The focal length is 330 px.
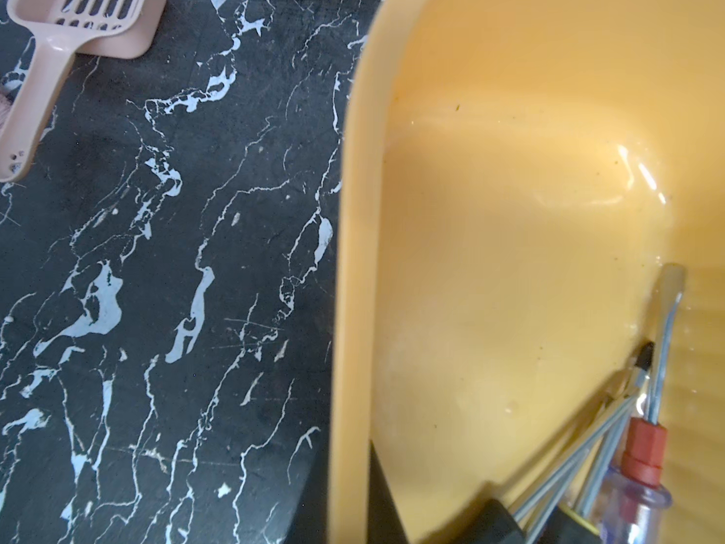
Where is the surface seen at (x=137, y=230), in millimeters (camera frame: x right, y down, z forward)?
(-134, -23, 192)

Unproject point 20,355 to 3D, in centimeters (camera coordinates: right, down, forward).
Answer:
(-18.6, 4.3, 17.2)

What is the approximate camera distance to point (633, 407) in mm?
149

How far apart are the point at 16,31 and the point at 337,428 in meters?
0.349

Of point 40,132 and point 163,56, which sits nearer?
point 40,132

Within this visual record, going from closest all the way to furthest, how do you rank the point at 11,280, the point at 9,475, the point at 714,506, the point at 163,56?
1. the point at 714,506
2. the point at 9,475
3. the point at 11,280
4. the point at 163,56

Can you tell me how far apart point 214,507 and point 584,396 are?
0.178 metres

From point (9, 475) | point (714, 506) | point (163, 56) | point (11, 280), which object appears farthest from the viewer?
point (163, 56)

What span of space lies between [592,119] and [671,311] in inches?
3.32

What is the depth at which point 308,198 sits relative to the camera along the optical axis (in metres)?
0.199

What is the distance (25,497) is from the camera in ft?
0.515

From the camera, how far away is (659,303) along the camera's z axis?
149 millimetres

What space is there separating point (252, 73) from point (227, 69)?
18 millimetres

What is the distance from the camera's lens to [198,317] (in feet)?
0.591

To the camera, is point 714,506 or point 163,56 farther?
point 163,56

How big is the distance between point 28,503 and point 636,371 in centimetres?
29.2

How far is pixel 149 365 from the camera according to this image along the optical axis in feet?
0.569

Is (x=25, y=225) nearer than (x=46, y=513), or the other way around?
(x=46, y=513)

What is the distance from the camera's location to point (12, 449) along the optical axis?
16.2cm

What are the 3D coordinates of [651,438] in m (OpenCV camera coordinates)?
(0.123, 0.067, 0.145)

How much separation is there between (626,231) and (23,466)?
0.305 m

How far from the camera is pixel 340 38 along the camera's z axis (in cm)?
23.0

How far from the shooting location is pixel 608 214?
5.70 inches
